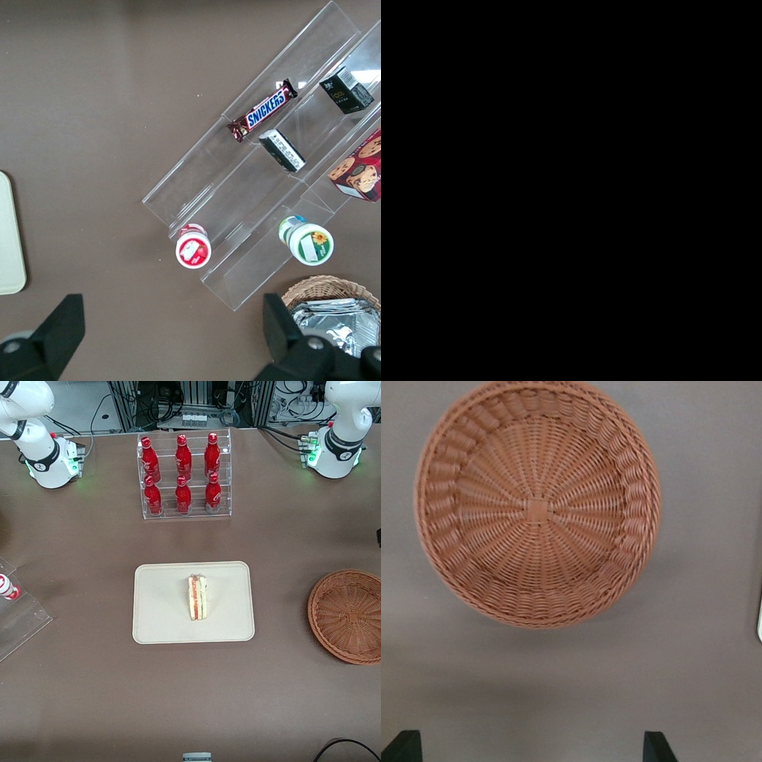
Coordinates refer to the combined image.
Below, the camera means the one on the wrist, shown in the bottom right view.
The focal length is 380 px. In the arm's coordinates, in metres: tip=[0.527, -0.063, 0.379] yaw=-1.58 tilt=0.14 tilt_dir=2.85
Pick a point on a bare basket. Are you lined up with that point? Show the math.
Bare basket: at (445, 475)
Spot straight below the gripper: (563, 573)
Offset right in the picture ≈ -0.143 m
Offset up in the picture ≈ 0.128 m
Picture right, in the arm's axes = (cos(yaw), sin(yaw)) = (cos(-1.58), sin(-1.58)) = (-0.009, -1.000)
Picture up, in the arm's axes = (-sin(yaw), cos(yaw)) = (1.000, -0.009)
Move = offset right × picture right + offset up × picture up = -0.143 × (-0.009, -1.000) + 0.128 × (1.000, -0.009) = (0.129, 0.142) m
Goal = tip + move = (0.527, -0.063) + (0.129, 0.142) = (0.656, 0.079) m
Distance to move = √(0.129² + 0.142²) = 0.192 m
Lined up (within 0.02 m)? 0.192 ≥ 0.02, so no
